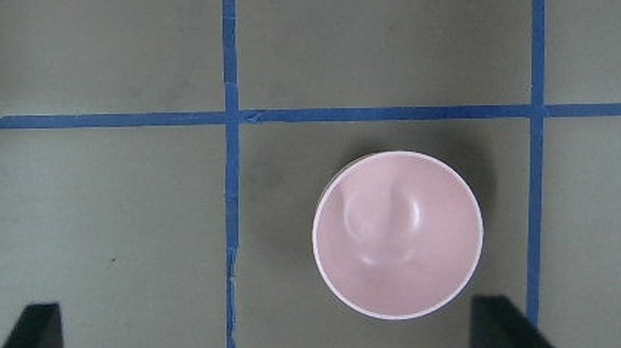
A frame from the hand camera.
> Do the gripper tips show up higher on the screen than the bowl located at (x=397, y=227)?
No.
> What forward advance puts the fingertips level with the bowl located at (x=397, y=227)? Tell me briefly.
35.0 centimetres ahead.
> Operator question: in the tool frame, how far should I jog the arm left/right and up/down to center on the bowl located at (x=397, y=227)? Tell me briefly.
Move the gripper 12.8 centimetres right and 9.7 centimetres down.
